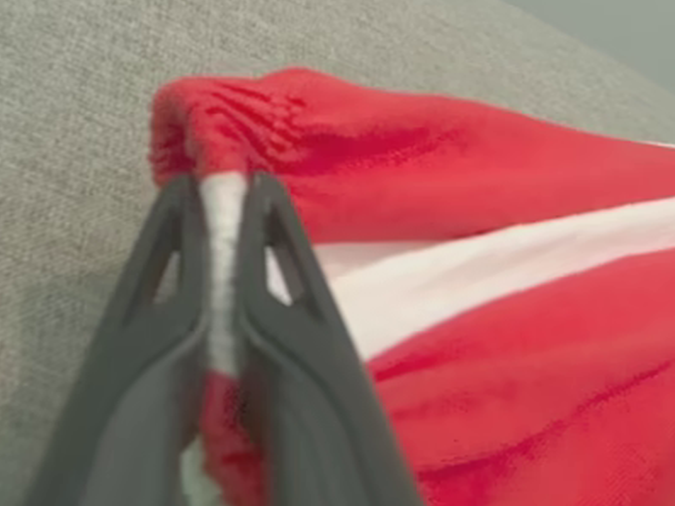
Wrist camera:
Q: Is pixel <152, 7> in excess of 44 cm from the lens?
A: No
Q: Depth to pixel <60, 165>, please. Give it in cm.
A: 13.8 cm
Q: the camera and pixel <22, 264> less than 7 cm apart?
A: No
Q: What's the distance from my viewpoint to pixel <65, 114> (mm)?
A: 145 mm
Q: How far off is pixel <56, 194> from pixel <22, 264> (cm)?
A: 1.6 cm
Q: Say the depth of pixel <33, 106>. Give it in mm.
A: 142 mm
